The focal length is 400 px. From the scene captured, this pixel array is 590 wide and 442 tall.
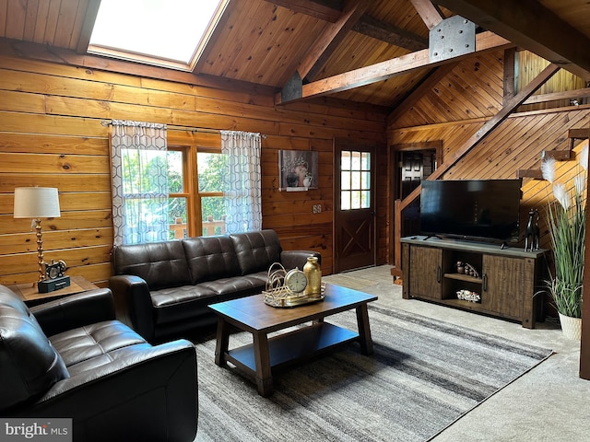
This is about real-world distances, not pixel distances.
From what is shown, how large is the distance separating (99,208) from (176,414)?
2.78 meters

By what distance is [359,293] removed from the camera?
3.37 metres

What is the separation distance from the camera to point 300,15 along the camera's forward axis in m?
4.54

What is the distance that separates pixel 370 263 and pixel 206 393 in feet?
15.1

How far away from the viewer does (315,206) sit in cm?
601

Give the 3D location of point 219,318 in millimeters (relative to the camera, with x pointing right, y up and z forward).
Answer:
(-568, -735, 3057)

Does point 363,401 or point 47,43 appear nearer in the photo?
point 363,401

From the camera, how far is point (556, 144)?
496cm

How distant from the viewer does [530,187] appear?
4359mm

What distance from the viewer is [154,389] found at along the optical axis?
6.15ft

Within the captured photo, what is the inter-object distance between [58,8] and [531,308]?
5057mm

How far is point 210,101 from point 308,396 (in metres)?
3.55

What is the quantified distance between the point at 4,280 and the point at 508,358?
4.35 metres

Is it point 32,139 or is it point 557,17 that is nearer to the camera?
point 557,17

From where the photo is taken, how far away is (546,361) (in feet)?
10.3

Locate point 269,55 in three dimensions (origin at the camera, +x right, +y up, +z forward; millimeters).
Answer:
(-306, 2000, 4887)

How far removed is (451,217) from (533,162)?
4.81ft

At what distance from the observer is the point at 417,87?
6.55m

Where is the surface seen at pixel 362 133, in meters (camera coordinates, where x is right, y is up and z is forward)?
(1.10, 1.43, 6.59)

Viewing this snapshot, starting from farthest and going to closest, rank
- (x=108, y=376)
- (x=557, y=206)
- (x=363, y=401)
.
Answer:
1. (x=557, y=206)
2. (x=363, y=401)
3. (x=108, y=376)

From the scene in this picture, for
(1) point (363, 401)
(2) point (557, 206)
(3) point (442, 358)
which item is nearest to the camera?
(1) point (363, 401)

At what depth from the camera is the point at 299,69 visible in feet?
17.1
